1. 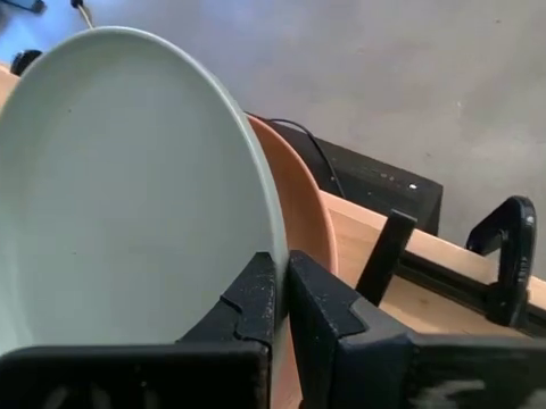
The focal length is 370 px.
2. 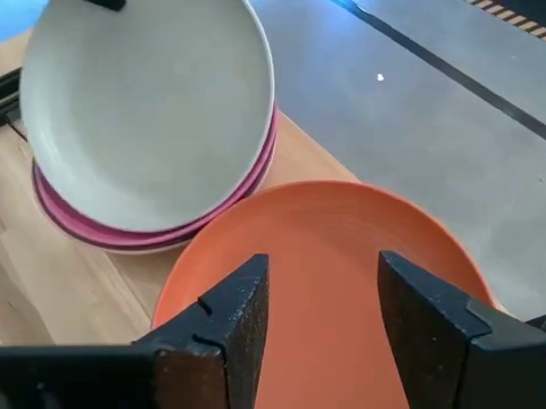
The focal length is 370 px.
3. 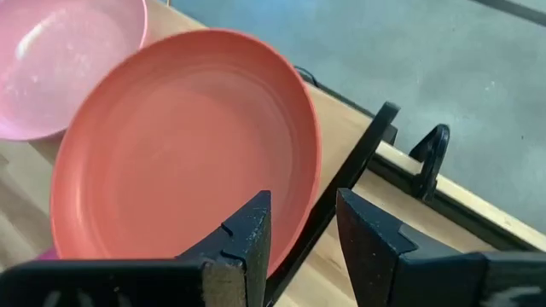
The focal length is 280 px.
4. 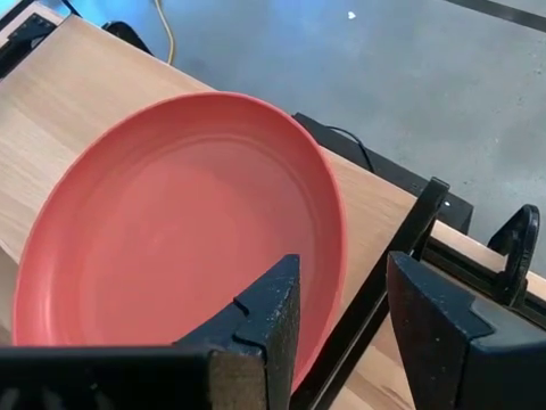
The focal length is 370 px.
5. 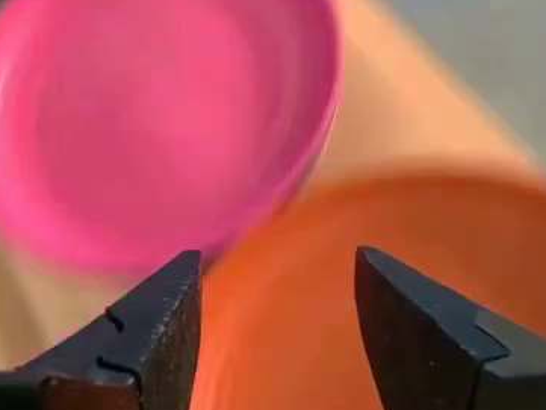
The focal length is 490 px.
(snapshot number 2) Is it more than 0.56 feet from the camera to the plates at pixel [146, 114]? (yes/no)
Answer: yes
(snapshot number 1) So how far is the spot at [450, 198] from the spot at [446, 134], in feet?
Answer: Somewhere around 0.7 feet.
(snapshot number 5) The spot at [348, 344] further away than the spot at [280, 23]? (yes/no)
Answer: no
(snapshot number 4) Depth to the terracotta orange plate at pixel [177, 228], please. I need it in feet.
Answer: Looks like 0.8 feet.
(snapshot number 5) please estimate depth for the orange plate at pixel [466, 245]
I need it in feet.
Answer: 0.6 feet or so.
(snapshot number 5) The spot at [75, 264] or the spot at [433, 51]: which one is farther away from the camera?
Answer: That's the spot at [433, 51].
